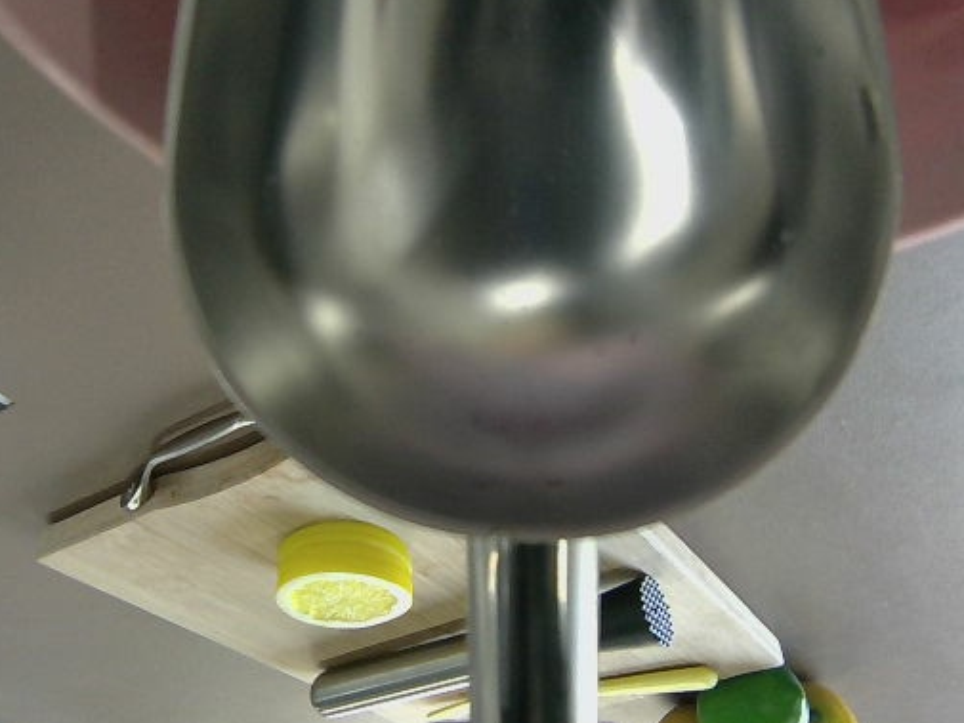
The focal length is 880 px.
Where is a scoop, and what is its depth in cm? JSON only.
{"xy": [531, 130], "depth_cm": 11.2}
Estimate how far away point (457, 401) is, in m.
0.120
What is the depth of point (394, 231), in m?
0.117
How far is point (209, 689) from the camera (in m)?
0.564
